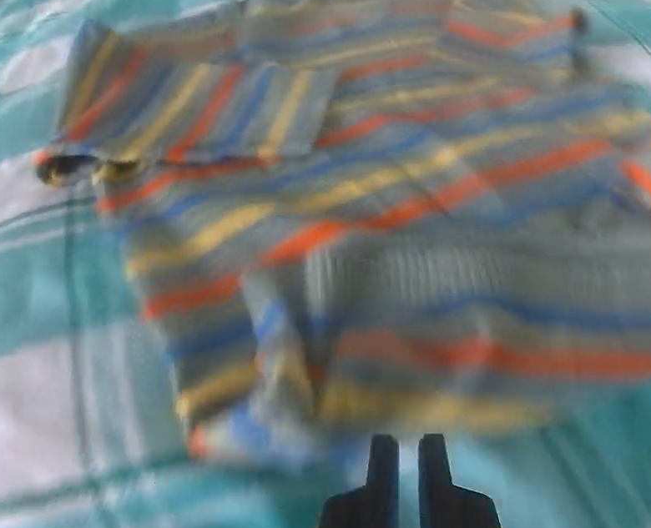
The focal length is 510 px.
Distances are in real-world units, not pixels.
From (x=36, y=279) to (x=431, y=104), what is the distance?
252mm

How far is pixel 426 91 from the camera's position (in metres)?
0.324

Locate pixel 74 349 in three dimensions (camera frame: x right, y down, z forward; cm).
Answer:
(-11.2, 3.4, 20.8)

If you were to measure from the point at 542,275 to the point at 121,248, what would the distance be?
197 mm

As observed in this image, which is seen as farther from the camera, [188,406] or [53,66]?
[53,66]

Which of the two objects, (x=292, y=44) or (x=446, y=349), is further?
(x=292, y=44)

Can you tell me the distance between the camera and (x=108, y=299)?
0.225m

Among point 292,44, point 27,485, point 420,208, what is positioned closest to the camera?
point 27,485

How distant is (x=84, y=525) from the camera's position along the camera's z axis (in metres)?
0.157

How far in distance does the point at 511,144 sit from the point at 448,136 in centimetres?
3.7

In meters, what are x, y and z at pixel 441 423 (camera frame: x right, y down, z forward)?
(0.042, 0.058, 0.180)

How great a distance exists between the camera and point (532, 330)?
19.1cm

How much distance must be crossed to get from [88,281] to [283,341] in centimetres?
10.7

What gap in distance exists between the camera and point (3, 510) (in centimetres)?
15.8

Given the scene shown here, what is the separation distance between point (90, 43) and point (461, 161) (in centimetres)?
26.1

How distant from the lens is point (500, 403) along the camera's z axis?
18.1 centimetres

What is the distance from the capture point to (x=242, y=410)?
185mm

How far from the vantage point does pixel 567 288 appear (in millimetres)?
208

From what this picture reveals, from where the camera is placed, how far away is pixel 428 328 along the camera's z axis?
19.9cm

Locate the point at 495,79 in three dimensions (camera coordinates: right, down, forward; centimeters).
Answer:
(11.6, -13.3, 33.6)

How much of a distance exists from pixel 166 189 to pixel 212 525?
0.563 ft

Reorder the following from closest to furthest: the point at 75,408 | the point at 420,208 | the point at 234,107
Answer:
1. the point at 75,408
2. the point at 420,208
3. the point at 234,107
